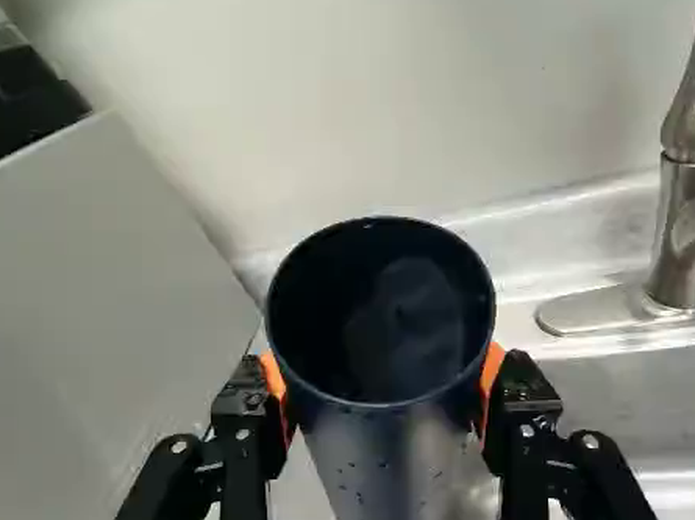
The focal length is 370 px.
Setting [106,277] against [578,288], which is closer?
[106,277]

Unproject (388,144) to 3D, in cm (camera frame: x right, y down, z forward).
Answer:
(4.6, -12.8, 41.9)

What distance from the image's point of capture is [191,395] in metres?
0.400

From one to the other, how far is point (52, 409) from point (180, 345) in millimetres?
123

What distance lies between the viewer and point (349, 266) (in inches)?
5.89

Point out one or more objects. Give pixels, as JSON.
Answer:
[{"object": "cup", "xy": [377, 467]}]

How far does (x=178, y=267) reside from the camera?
0.418 metres

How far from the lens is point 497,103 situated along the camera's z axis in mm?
369

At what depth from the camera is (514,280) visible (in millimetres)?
447

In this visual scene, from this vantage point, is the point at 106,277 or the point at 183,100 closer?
the point at 106,277

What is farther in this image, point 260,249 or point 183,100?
point 260,249

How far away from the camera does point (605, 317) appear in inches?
13.71

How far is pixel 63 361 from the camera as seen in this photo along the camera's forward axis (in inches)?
11.81

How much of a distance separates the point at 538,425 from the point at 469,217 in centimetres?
33.9

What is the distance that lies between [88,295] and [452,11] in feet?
1.296

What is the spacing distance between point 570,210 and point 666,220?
107mm

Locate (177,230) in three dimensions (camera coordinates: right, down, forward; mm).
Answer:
(-182, -31, 426)

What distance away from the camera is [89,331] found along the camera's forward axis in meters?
0.322
